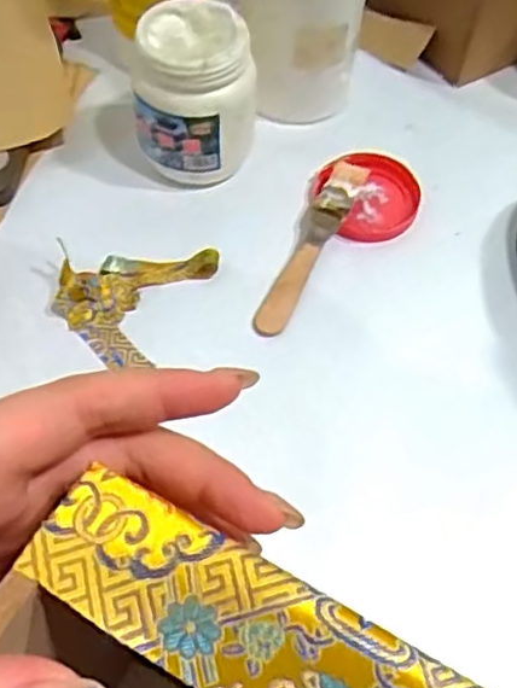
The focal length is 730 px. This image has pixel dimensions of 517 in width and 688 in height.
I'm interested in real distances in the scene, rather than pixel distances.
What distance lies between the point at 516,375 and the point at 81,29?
0.434 meters

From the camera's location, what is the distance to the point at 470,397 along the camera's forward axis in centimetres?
42.6

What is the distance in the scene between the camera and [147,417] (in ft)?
0.690

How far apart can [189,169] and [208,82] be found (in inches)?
2.43

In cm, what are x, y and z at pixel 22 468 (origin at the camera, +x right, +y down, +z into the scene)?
(-6.3, 3.4, 19.4)

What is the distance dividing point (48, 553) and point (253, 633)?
57 millimetres

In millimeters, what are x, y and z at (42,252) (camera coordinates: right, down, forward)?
(-135, -57, 465)

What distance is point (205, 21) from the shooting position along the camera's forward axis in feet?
1.551

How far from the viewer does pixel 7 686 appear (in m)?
0.157

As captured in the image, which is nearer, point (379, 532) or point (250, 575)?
point (250, 575)

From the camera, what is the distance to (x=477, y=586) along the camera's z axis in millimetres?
382

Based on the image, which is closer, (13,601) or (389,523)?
(13,601)

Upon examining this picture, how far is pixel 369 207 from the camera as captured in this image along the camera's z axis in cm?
49.8

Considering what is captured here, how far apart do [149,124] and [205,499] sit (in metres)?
0.314

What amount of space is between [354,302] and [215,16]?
200mm

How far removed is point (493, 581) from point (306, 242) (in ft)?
0.756

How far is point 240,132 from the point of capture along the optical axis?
0.501 metres

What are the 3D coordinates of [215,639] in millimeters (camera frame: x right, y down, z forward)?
(-11, 75, 182)

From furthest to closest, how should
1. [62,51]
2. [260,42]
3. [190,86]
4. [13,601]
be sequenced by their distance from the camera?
[62,51] > [260,42] > [190,86] > [13,601]

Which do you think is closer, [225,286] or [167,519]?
[167,519]

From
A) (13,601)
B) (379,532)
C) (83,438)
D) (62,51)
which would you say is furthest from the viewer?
(62,51)

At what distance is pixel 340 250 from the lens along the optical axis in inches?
18.82

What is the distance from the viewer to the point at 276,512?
216mm
